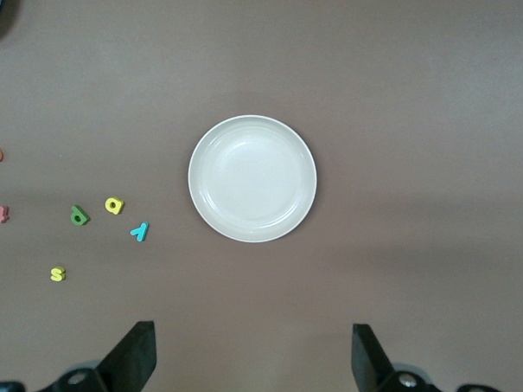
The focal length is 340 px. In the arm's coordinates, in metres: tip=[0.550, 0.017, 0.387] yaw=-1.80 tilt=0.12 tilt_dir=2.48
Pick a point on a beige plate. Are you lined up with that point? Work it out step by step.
Beige plate: at (253, 178)
Going straight down, the gripper lands at: (281, 193)
Offset right in the picture ≈ -0.044 m
Offset up in the picture ≈ 0.025 m
Picture right, in the arm's axes = (cos(yaw), sin(yaw)) = (cos(-1.80), sin(-1.80)) = (-0.227, -0.974)
Picture up, in the arm's axes = (-sin(yaw), cos(yaw)) = (0.974, -0.227)
Move = offset right × picture right + offset up × picture up = -0.044 × (-0.227, -0.974) + 0.025 × (0.974, -0.227) = (0.034, 0.037) m
Goal = tip + move = (0.550, 0.017) + (0.034, 0.037) = (0.584, 0.054) m
Length of the move = √(0.034² + 0.037²) = 0.050 m
Lined up (within 0.02 m)? 0.050 ≥ 0.02, so no
